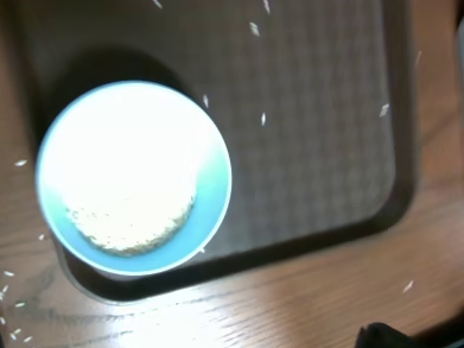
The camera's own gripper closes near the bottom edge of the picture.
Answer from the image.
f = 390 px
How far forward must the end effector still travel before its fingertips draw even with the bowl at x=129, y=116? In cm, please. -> about 18.0 centimeters
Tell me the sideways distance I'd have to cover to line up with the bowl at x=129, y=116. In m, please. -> left: 0.033 meters
